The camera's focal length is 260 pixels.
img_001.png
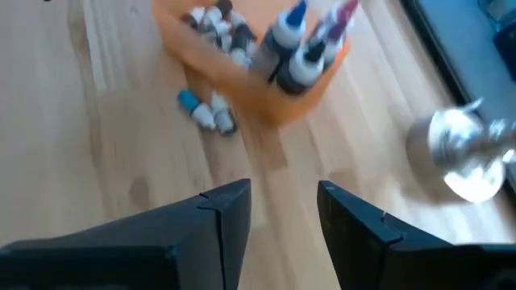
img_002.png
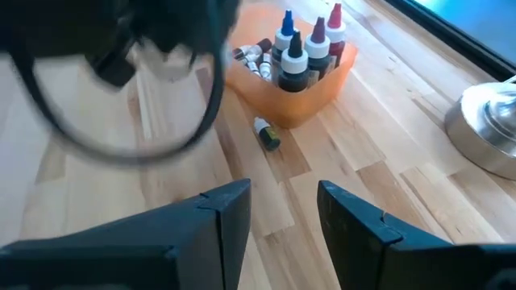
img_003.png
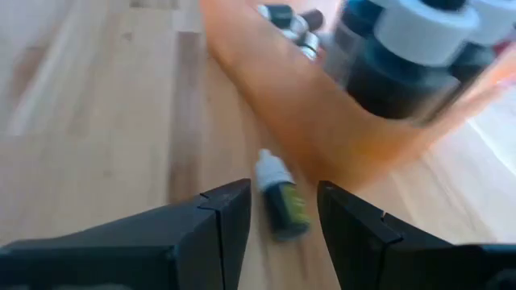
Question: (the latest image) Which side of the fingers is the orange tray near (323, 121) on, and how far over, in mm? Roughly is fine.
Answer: 19 millimetres to the right.

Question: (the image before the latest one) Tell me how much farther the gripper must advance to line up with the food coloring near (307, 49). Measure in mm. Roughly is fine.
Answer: About 197 millimetres.

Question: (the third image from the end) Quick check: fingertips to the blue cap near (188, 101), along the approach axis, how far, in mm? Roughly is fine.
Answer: Approx. 167 millimetres.

